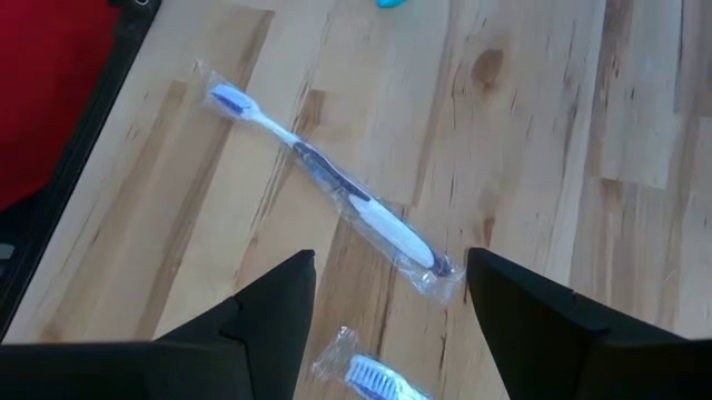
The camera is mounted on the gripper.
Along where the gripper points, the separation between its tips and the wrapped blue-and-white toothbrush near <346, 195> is 10.6 centimetres.
